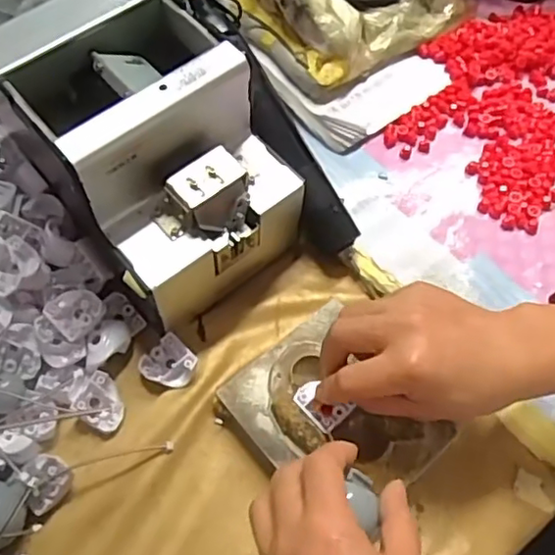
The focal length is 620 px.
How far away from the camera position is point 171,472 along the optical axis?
39.2cm

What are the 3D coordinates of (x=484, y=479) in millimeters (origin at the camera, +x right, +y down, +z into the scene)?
(128, 124, 396)

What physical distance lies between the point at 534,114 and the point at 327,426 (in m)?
0.336

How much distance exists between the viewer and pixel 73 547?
1.221ft

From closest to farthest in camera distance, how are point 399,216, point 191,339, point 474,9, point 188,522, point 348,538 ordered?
point 348,538 < point 188,522 < point 191,339 < point 399,216 < point 474,9

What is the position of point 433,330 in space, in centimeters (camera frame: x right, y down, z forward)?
(8.1, 2.7, 32.7)

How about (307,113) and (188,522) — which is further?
(307,113)

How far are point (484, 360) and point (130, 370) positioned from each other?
0.757 feet

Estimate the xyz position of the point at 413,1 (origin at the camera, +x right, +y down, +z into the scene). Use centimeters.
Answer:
(12.6, -25.7, 57.4)

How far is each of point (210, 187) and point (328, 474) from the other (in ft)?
0.579

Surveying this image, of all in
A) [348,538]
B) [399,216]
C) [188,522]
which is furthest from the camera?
[399,216]

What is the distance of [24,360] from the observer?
16.04 inches

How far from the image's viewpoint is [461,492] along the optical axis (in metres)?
0.393

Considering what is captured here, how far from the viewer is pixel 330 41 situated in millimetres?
525

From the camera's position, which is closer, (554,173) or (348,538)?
(348,538)

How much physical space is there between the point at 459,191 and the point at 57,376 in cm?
33.4

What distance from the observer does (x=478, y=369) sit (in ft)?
1.075

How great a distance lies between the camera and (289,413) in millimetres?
383

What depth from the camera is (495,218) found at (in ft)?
1.601

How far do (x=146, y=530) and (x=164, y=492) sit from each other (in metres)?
0.024

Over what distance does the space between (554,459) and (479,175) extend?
0.731 ft

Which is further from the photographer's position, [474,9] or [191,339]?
[474,9]

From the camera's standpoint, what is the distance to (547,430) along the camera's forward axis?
409mm
